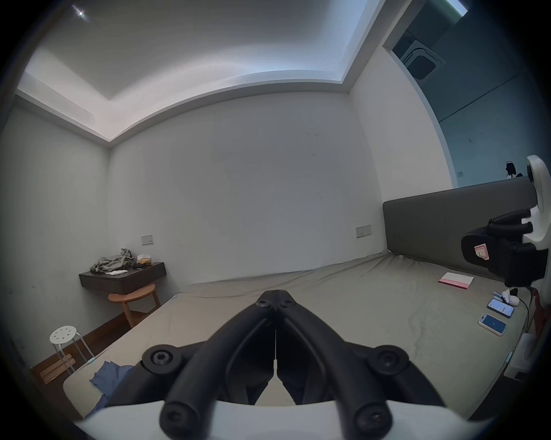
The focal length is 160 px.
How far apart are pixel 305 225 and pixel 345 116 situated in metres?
1.282

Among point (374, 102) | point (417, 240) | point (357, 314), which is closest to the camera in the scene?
point (357, 314)

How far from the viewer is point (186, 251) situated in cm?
139.7

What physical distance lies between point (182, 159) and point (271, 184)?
938 millimetres

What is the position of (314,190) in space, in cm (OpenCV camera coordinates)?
(35.1, -26.8, 142.7)

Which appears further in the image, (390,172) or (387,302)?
(390,172)

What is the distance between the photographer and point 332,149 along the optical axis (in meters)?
1.436

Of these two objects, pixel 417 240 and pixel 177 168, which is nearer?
pixel 417 240

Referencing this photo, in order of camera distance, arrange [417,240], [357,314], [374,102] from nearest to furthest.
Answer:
[357,314] → [417,240] → [374,102]

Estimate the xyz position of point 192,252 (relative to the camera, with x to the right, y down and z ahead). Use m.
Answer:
(-0.782, 0.305, 1.398)

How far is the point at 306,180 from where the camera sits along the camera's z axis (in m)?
1.426

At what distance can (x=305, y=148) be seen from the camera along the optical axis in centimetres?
142.9

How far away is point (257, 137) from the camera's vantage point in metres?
1.418

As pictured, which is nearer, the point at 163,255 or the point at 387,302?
the point at 387,302

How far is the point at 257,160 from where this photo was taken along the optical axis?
4.648ft

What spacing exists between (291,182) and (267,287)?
0.906 meters

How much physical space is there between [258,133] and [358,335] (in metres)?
1.667

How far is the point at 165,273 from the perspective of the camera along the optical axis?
1366 millimetres

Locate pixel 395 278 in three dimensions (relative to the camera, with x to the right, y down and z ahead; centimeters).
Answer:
(78.1, 37.8, 83.7)

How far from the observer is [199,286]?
131.5 cm

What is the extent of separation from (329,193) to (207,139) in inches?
51.16

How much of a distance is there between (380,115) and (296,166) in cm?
99.3

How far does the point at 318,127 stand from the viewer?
56.51 inches
